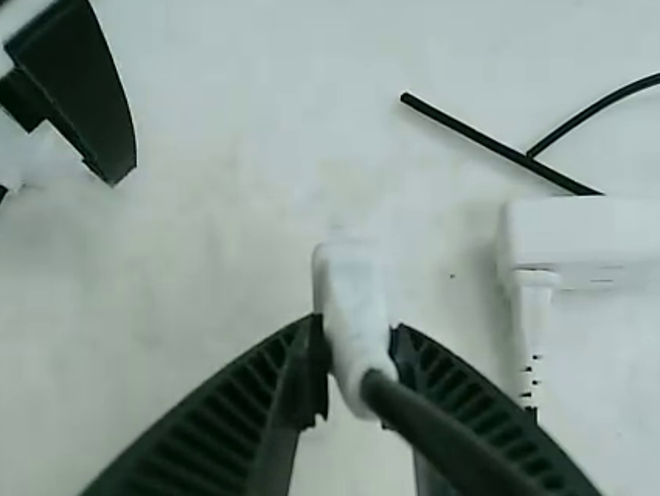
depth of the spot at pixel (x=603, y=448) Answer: Looks like 199mm.
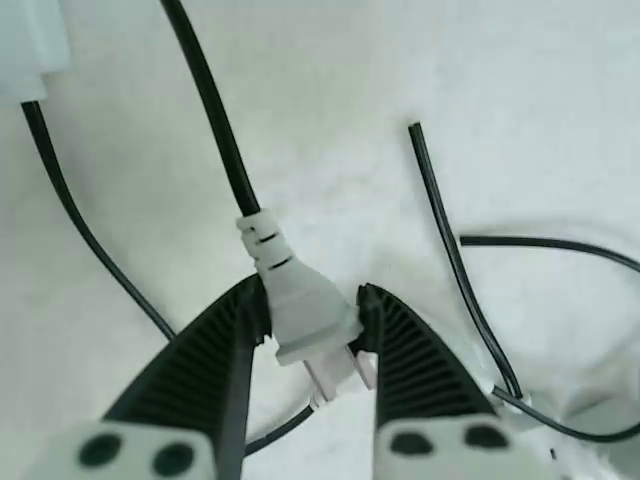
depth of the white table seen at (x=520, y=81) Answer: Looks like 170mm.
